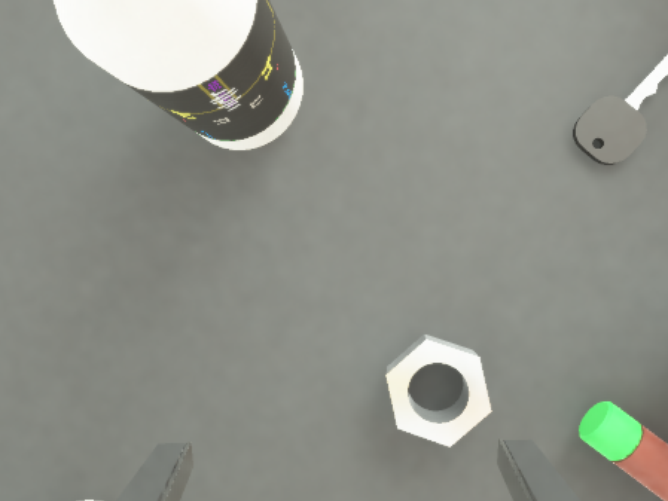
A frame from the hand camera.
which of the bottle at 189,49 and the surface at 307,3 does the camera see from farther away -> The surface at 307,3.
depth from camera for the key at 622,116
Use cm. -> 19.7 cm.
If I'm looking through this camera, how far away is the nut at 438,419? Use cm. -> 19.2 cm.
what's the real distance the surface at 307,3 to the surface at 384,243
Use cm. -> 9.7 cm.
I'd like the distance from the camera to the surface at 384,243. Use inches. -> 8.2 in.
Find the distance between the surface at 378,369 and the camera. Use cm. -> 20.7 cm.
